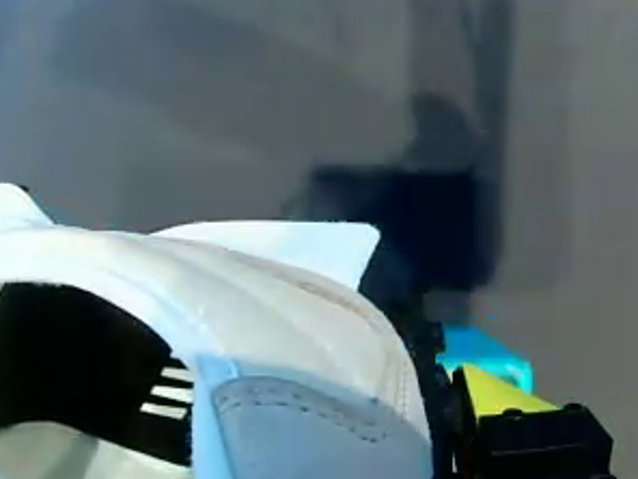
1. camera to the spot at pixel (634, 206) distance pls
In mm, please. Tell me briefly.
The estimated depth of the spot at pixel (634, 206) from the camera is 396mm.
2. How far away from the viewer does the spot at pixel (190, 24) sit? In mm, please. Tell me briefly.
The distance from the camera to the spot at pixel (190, 24) is 453mm.
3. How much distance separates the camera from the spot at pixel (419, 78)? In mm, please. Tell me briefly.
From the lens, the spot at pixel (419, 78) is about 425mm away.
